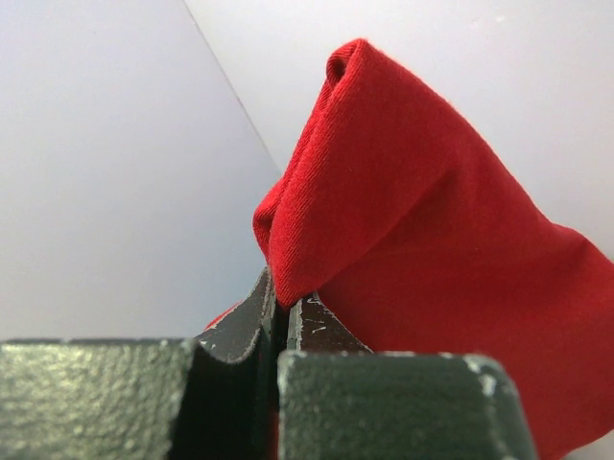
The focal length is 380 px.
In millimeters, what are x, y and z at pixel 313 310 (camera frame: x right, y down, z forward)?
(2, 20, 99)

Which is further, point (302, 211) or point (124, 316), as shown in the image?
point (124, 316)

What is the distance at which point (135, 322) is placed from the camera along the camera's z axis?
0.378 metres

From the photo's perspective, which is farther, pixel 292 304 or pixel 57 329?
pixel 57 329

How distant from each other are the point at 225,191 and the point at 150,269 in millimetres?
115

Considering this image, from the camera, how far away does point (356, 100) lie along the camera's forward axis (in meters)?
0.104

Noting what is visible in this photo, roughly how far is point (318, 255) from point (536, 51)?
0.604ft

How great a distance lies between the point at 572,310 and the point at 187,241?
337 mm

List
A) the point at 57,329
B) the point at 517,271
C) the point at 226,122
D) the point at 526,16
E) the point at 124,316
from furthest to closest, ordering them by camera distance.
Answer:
the point at 226,122, the point at 124,316, the point at 57,329, the point at 526,16, the point at 517,271

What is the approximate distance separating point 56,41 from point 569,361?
416 millimetres

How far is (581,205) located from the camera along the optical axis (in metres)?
0.229

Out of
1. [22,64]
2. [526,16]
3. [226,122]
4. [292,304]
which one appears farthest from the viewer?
[226,122]

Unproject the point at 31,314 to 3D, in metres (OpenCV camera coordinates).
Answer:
(-0.236, 0.071, 0.320)

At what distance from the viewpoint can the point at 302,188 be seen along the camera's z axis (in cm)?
10.2

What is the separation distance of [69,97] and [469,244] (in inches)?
13.05

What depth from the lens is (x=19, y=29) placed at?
28.7 cm

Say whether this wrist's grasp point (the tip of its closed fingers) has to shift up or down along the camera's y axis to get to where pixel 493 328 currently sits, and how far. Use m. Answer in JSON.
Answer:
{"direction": "down", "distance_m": 0.027}

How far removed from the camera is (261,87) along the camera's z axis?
0.382m

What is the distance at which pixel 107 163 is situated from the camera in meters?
0.339

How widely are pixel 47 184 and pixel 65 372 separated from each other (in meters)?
0.346

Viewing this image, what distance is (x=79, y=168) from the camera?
1.065 feet

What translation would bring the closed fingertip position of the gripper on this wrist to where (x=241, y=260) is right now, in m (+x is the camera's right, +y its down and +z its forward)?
(-0.070, 0.015, 0.296)

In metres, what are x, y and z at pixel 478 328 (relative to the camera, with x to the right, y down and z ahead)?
(0.079, 0.044, 0.170)

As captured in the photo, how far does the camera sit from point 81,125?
32.0cm

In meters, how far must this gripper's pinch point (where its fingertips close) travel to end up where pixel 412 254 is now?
0.049

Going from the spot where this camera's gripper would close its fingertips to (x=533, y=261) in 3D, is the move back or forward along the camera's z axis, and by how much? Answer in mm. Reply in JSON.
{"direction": "forward", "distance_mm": 22}

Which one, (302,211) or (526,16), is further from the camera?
(526,16)
